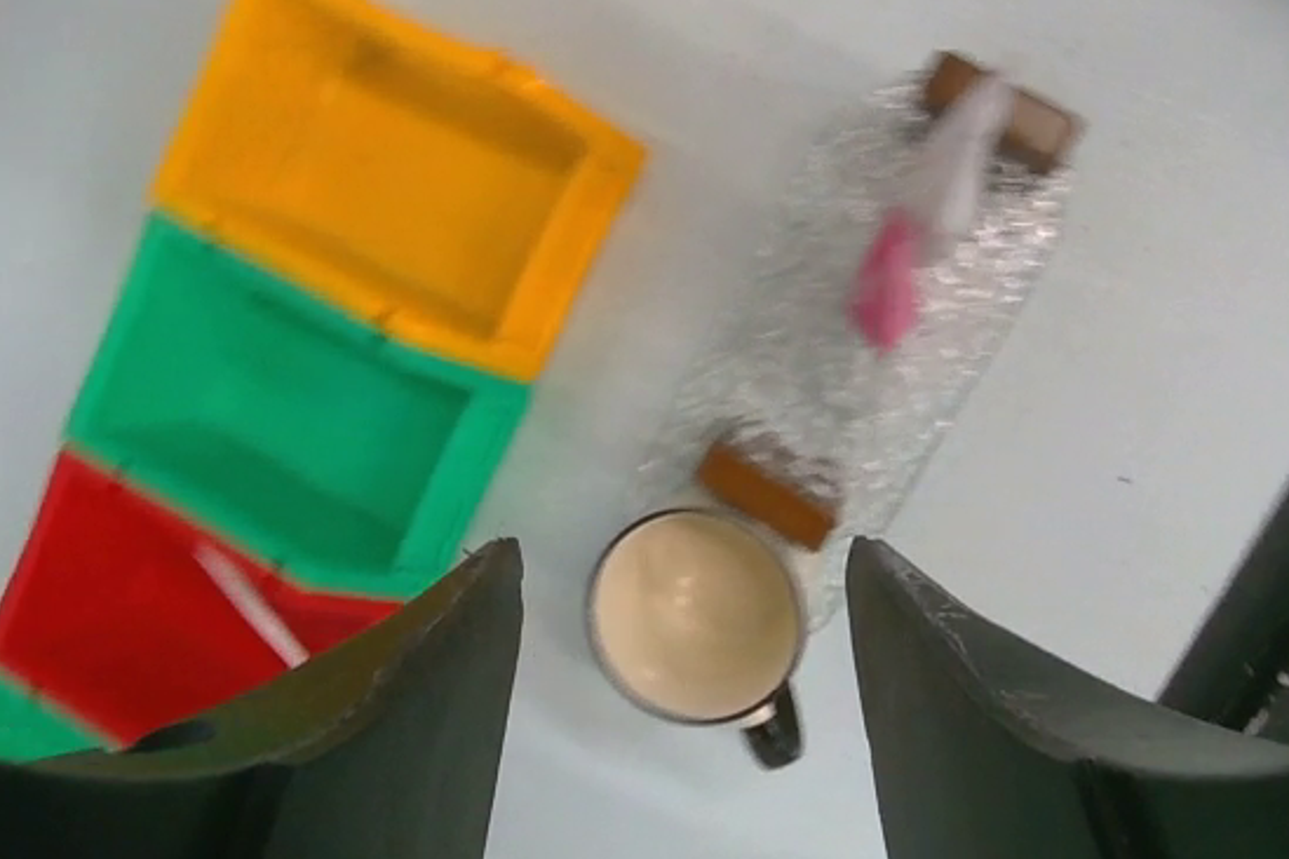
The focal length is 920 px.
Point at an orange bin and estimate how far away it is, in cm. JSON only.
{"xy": [381, 172], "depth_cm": 45.6}
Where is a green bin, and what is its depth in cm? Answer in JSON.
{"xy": [289, 416], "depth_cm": 48.4}
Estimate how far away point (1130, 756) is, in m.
0.06
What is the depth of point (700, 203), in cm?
43.6
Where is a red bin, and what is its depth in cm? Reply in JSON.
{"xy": [78, 616], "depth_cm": 47.5}
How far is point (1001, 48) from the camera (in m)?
0.41
